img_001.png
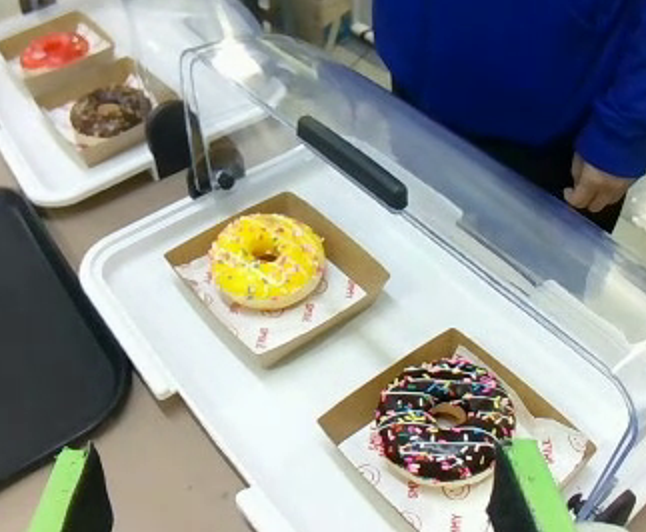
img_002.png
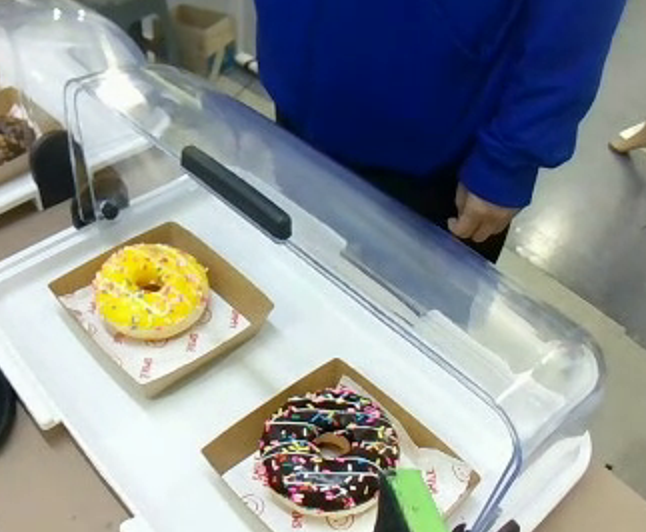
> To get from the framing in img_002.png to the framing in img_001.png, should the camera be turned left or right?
Left.
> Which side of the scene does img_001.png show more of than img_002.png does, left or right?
Left.
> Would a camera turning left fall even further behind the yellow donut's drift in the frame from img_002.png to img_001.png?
Yes.
